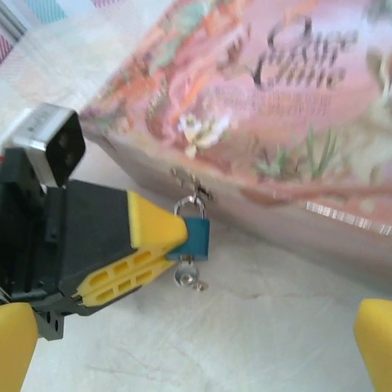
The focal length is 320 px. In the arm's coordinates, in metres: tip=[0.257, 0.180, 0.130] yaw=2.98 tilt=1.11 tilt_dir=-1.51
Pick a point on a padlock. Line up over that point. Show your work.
Padlock: at (194, 235)
Where the gripper would land: (279, 367)
Gap right in the picture ≈ -0.026 m
Gap up in the picture ≈ 0.063 m
Picture right, in the arm's axes = (cos(yaw), sin(yaw)) = (cos(2.98), sin(2.98)) = (-0.987, 0.161)
Picture up, in the arm's axes = (-sin(yaw), cos(yaw)) = (-0.161, -0.987)
Move = gap right · picture right + gap up · picture up = -0.026 · (-0.987, 0.161) + 0.063 · (-0.161, -0.987) = (0.016, -0.066) m
New position = tip + move = (0.257, 0.180) + (0.016, -0.066) = (0.273, 0.114) m
Distance to move = √(0.016² + (-0.066)²) = 0.068 m
Lined up already (within 0.02 m)? 0.068 ≥ 0.02, so no
